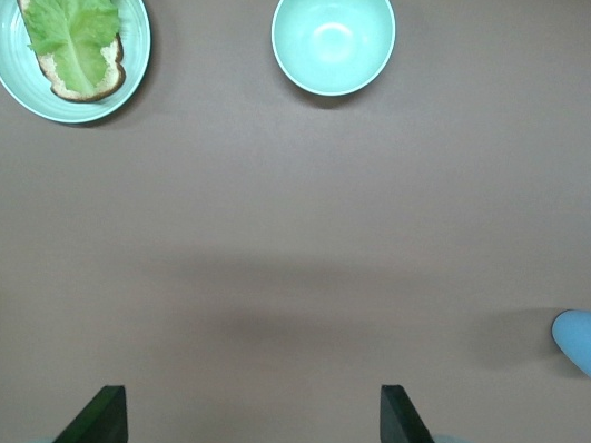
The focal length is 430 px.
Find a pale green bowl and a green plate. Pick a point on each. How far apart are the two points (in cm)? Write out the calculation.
Pale green bowl: at (334, 29), depth ≈ 50.6 cm
Green plate: at (12, 59), depth ≈ 52.5 cm
Difference in the image plane ≈ 39.3 cm
Depth difference = 52.5 - 50.6 = 1.9 cm
Straight-line distance = √(difference in the image plane² + depth difference²) = √(39.3² + 1.9²) = 39.3 cm
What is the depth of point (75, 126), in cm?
54.6
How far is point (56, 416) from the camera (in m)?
0.604
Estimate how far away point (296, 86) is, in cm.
52.9
